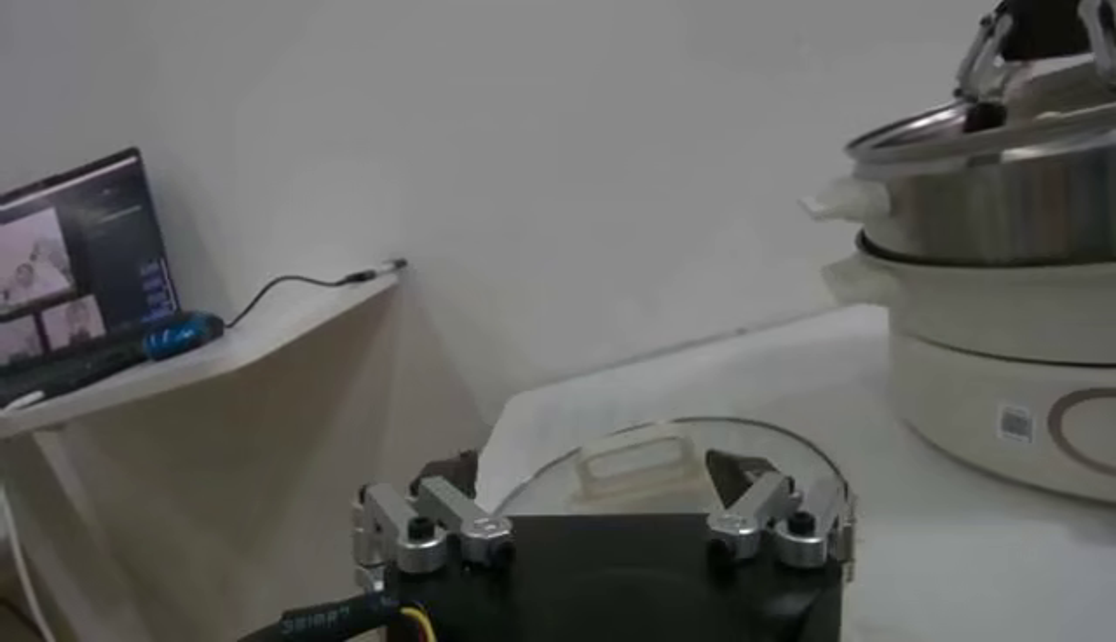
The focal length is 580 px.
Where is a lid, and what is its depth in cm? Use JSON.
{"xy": [637, 471], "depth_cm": 42.2}
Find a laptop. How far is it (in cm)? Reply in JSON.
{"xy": [88, 286], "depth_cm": 78.4}
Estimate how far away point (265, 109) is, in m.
0.737
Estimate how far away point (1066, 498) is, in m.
0.330
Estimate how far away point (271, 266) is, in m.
0.792
